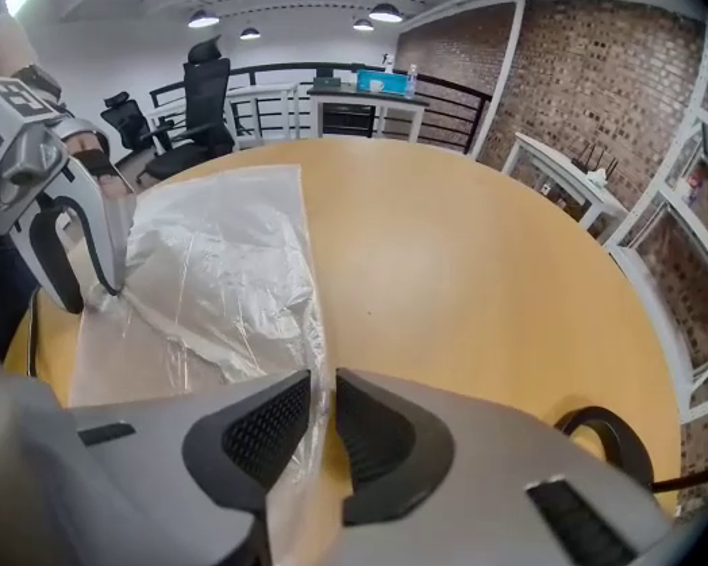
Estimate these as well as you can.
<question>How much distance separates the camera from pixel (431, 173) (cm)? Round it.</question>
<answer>29</answer>
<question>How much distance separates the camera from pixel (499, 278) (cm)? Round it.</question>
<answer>17</answer>
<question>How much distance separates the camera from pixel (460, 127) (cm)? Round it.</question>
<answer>213</answer>
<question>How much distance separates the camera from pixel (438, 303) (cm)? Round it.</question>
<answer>15</answer>
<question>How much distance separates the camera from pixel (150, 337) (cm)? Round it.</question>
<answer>10</answer>
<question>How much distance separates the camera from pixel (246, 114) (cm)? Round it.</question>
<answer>173</answer>
